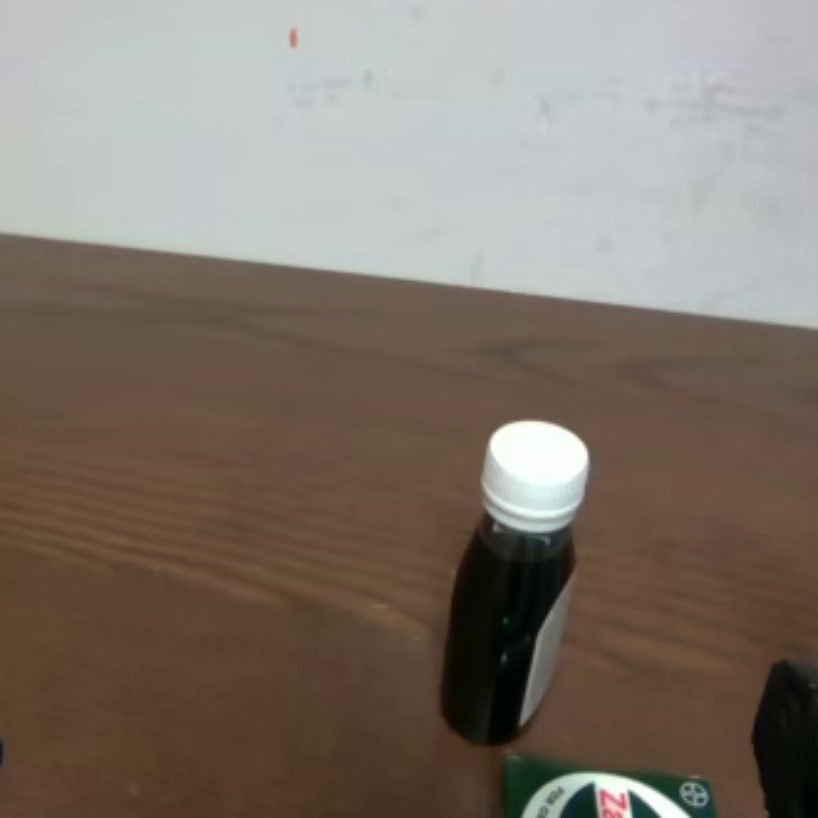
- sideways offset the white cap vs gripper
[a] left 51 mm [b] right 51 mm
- [b] right 51 mm
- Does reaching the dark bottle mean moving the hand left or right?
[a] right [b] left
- [a] right
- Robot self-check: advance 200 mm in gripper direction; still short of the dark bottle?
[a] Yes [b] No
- [b] No
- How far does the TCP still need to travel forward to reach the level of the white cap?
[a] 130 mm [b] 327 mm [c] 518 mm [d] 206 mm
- [a] 130 mm
